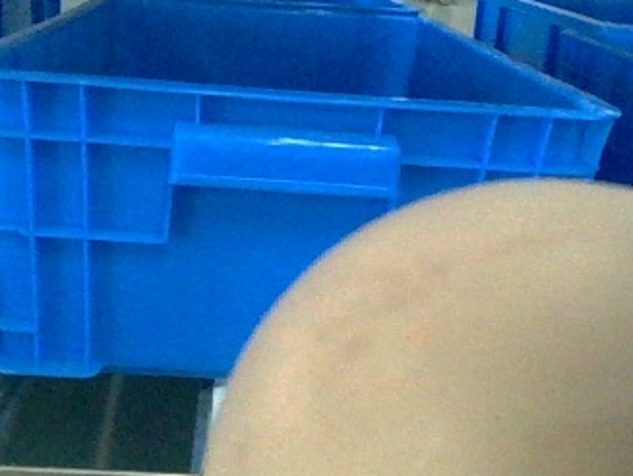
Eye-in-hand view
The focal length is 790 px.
The range from the camera to the surface at [186, 157] is 35 centimetres.
Comparing the surface at [512, 277] with the surface at [175, 209], the object at greater depth is the surface at [175, 209].
Between the surface at [512, 277] and the surface at [175, 209], the distance is 31 centimetres.
Between the surface at [355, 273] and the surface at [86, 237], the lens is nearest to the surface at [355, 273].
From the look of it, the surface at [424, 391] is 7 centimetres from the camera.
Straight-line distance, the surface at [630, 368] to the surface at [86, 237]: 33 centimetres.
The camera sees the surface at [630, 368] at a depth of 7 centimetres.
